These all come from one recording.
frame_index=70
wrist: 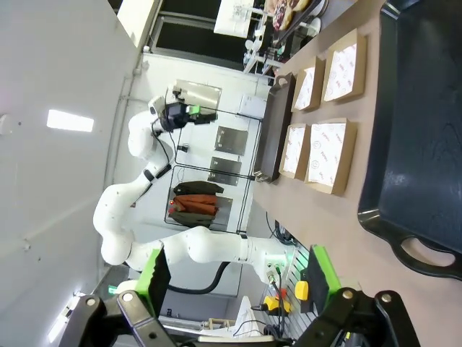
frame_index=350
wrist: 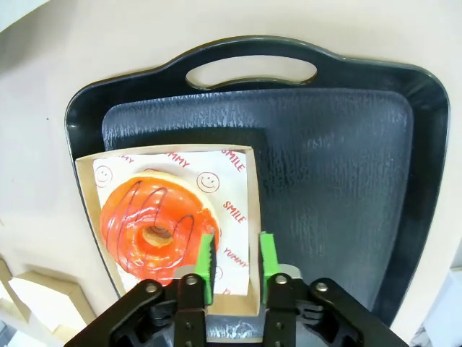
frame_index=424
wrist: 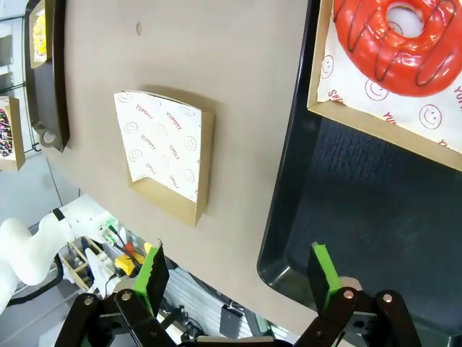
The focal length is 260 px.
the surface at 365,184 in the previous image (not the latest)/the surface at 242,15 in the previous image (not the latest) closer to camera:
The surface at 242,15 in the previous image (not the latest)
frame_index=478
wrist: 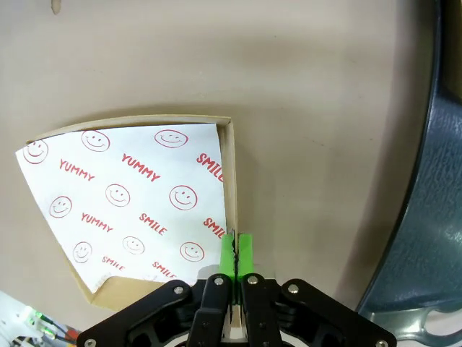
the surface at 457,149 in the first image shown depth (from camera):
0.21 m
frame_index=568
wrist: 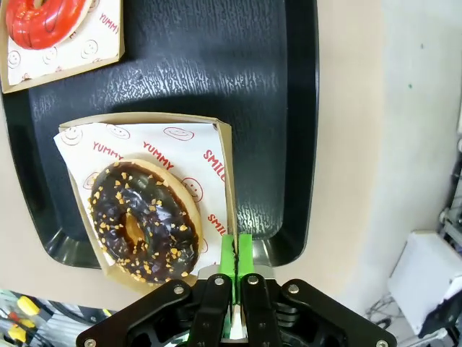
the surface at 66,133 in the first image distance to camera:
2.48 m
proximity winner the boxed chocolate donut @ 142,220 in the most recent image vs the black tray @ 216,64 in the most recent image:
The boxed chocolate donut
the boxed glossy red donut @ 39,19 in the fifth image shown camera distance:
0.14 m
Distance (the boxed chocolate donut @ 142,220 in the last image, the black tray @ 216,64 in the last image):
0.13 m
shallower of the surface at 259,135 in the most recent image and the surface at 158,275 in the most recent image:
The surface at 158,275 in the most recent image
